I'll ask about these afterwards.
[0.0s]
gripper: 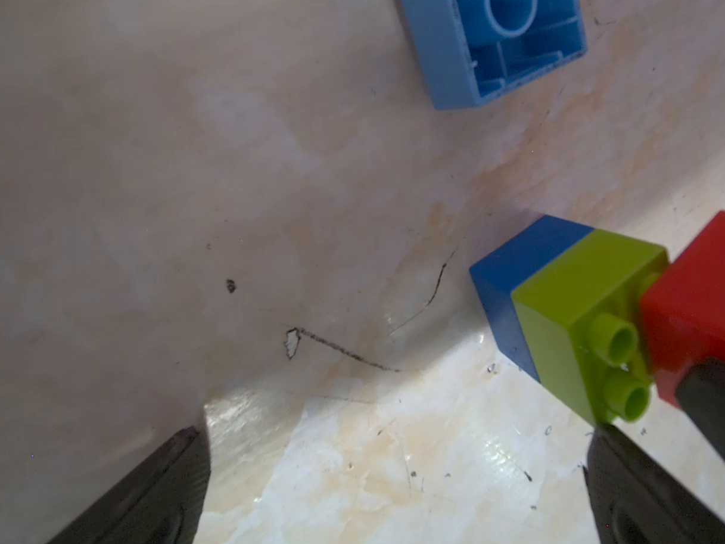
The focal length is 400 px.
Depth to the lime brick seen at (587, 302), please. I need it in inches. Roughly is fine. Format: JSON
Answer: {"answer_in": 3}
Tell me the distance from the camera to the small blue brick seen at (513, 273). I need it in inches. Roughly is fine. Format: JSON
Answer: {"answer_in": 4}
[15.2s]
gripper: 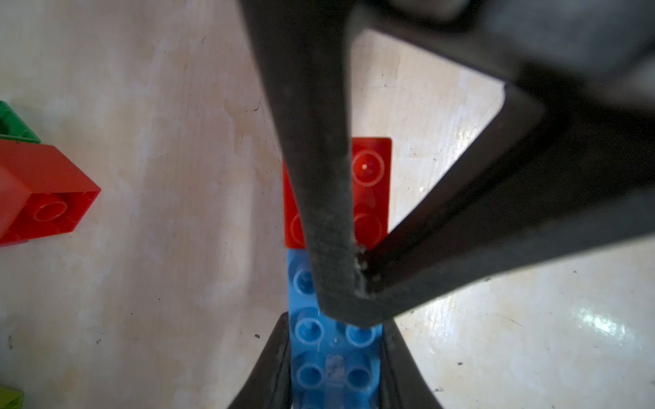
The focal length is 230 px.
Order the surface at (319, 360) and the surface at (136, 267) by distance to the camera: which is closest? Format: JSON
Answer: {"answer": "surface at (319, 360)"}
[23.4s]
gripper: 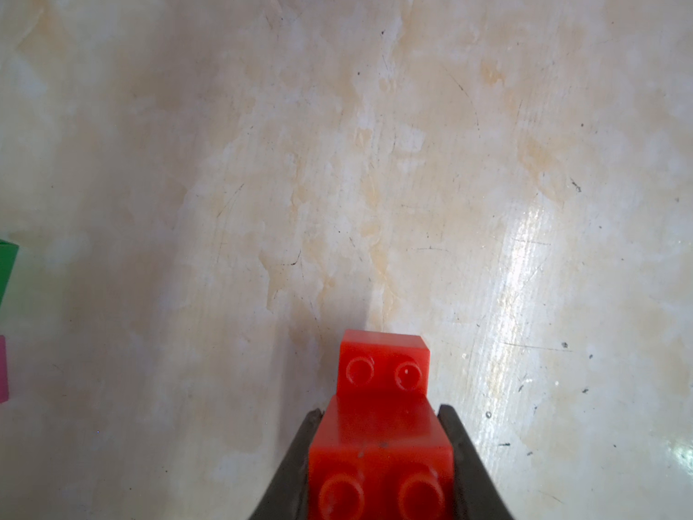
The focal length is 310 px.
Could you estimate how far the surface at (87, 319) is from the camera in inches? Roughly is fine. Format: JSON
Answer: {"answer_in": 7}
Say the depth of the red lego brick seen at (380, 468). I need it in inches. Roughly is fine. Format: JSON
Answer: {"answer_in": 3}
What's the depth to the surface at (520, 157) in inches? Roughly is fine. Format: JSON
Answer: {"answer_in": 6}
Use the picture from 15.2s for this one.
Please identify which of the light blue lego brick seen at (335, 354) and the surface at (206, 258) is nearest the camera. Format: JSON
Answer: {"answer": "light blue lego brick seen at (335, 354)"}
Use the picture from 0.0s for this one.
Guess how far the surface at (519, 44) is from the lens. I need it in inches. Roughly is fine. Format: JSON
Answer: {"answer_in": 3}
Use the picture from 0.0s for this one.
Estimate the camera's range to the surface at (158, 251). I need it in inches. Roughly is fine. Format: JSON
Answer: {"answer_in": 4}
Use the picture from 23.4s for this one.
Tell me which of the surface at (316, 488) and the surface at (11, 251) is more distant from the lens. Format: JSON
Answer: {"answer": "surface at (11, 251)"}
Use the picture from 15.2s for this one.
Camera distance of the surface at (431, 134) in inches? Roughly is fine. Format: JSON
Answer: {"answer_in": 5}
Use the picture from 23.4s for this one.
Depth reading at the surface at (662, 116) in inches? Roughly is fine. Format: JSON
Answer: {"answer_in": 6}
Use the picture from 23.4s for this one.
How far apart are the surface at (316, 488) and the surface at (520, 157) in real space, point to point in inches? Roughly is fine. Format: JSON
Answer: {"answer_in": 7}
